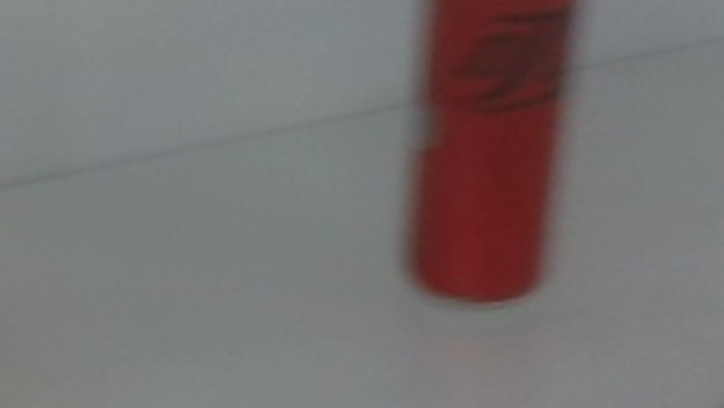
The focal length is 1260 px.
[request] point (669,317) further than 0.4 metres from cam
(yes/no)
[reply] yes
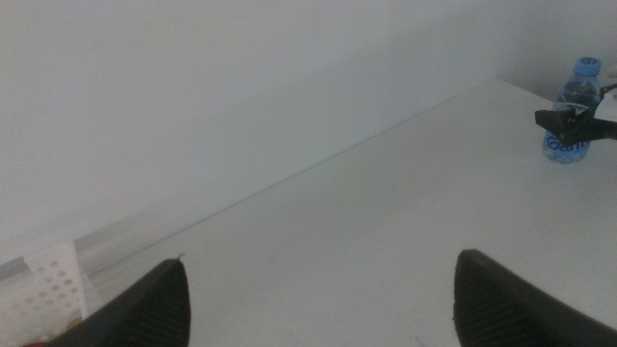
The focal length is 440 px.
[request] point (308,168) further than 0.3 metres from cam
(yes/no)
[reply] yes
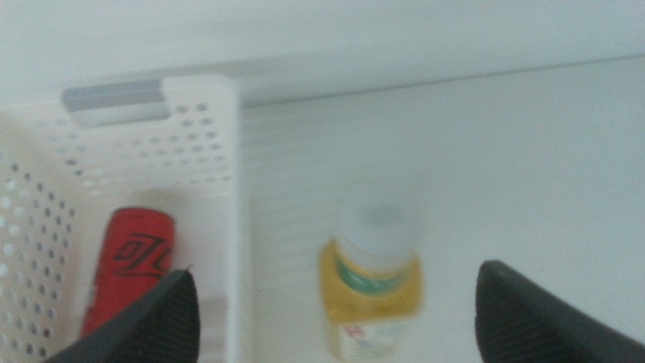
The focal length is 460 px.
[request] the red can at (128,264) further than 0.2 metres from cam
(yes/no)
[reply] yes
